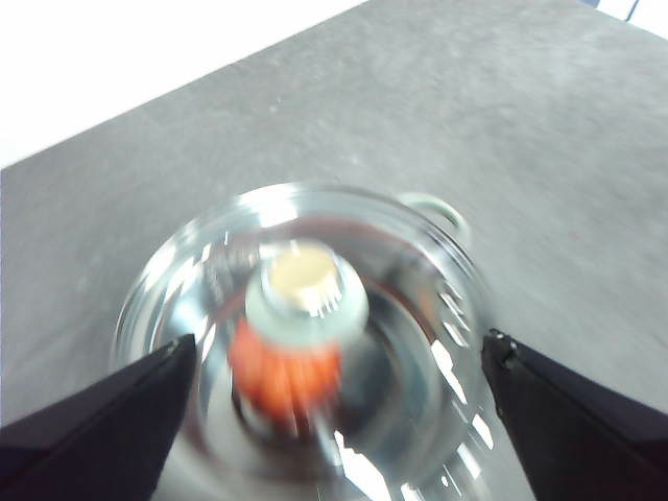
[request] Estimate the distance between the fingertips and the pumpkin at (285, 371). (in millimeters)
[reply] 183 millimetres
